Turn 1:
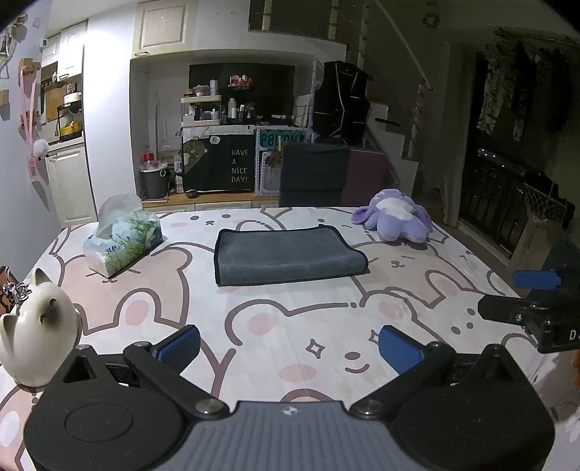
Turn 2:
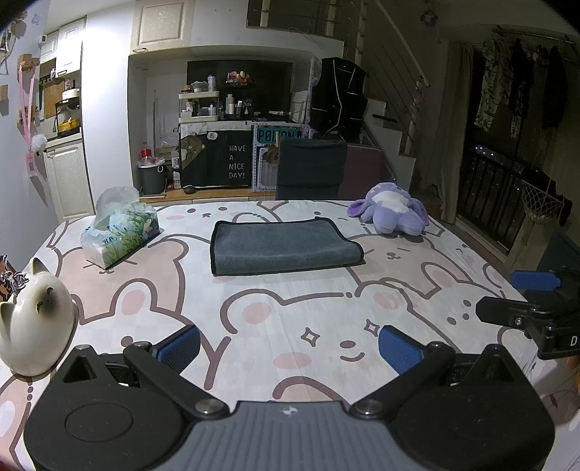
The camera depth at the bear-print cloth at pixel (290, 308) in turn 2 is 0.43 metres.
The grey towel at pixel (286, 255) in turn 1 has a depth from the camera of 0.56 metres.
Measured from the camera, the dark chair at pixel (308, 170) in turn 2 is 1.38 metres away.
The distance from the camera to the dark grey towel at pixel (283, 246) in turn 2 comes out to 0.56 metres.
